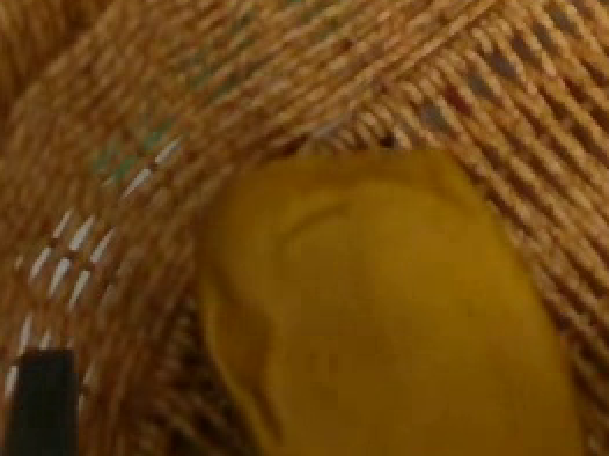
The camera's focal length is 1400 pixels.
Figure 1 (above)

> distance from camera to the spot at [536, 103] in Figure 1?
0.289 meters
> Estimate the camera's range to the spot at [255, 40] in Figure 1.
0.276 meters
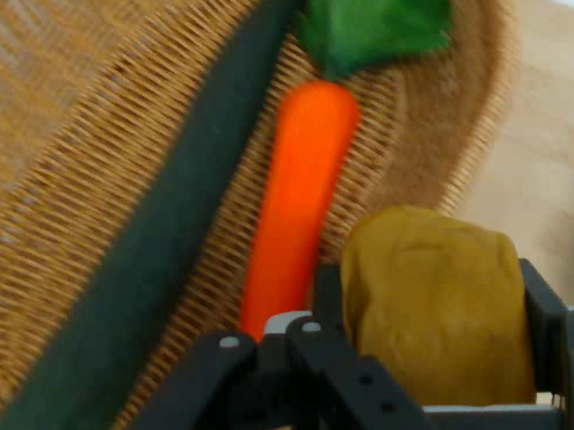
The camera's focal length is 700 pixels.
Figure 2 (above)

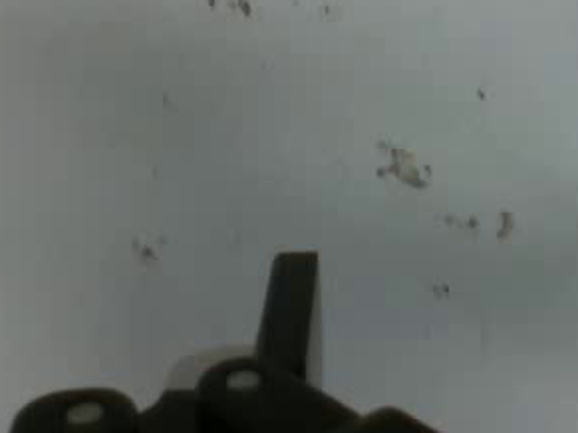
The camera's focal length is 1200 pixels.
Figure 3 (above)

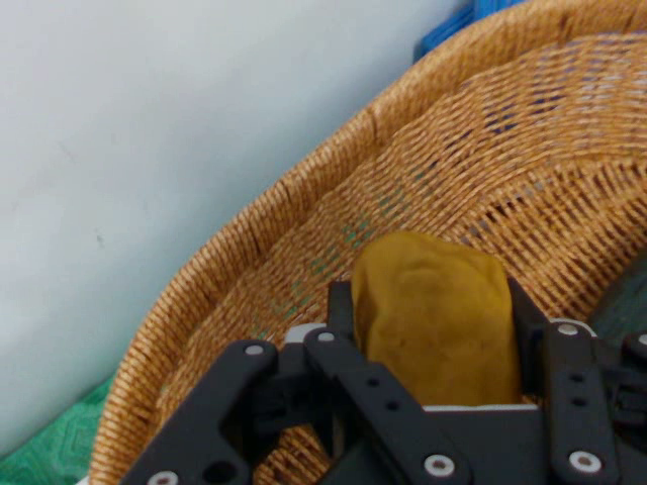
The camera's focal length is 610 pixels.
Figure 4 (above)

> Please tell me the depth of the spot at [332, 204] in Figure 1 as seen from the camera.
0.234 meters
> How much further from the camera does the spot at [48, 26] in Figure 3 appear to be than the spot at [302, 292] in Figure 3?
0.151 meters
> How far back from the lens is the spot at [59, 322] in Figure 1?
0.262 meters
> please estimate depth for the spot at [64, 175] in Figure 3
0.313 meters
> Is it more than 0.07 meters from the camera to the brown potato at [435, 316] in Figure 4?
Yes
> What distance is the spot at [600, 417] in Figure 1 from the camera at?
0.271 meters
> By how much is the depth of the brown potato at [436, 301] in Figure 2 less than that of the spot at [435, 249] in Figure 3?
0.128 meters
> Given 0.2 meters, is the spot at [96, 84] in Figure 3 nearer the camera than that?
No
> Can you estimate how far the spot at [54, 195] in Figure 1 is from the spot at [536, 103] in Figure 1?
0.100 meters
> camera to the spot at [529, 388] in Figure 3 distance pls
0.283 meters
